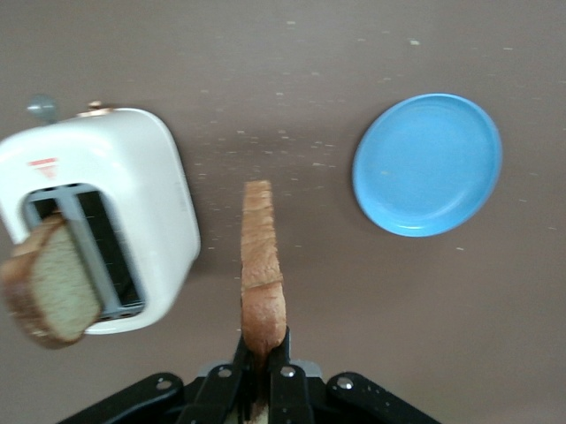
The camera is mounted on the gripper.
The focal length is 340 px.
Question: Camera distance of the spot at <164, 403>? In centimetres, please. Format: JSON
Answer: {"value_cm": 10.4}

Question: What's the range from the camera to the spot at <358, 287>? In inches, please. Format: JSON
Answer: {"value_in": 21.8}

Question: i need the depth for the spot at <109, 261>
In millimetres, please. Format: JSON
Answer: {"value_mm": 345}

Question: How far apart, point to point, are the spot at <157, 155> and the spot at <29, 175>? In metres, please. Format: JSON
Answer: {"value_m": 0.121}

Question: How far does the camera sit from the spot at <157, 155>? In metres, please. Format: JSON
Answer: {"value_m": 0.381}

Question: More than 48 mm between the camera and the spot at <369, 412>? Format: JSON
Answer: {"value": true}

